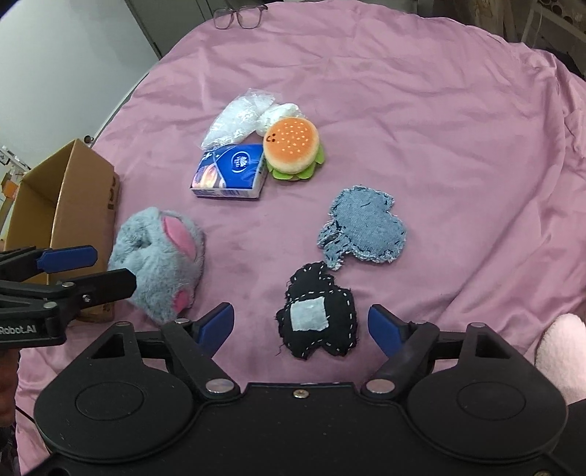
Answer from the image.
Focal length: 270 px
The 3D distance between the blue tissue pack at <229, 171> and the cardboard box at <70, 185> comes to eighteen centimetres.
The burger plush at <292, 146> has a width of five centimetres.
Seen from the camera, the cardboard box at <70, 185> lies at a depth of twenty-one centimetres.
